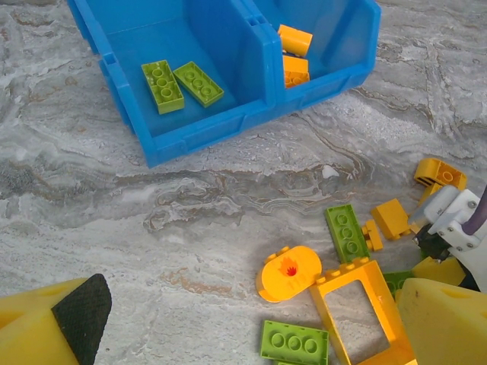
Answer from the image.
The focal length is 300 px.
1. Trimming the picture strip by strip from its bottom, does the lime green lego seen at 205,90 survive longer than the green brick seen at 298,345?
yes
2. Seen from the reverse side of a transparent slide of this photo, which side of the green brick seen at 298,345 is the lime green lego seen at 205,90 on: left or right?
right
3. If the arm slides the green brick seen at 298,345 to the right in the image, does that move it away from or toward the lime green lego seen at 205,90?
away from
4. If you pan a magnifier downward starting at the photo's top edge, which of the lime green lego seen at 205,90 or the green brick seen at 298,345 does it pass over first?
the lime green lego
